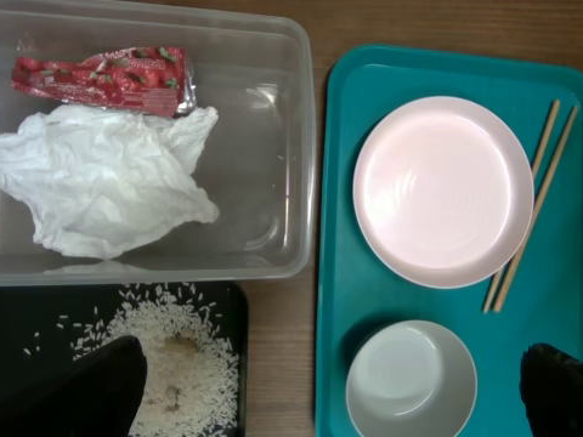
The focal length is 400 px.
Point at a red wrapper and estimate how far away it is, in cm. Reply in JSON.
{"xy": [135, 78], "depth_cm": 32.0}
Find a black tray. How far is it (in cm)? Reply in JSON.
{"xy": [13, 311], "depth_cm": 33.6}
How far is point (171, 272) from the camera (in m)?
0.31
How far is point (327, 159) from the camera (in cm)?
38.0
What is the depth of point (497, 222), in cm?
41.3
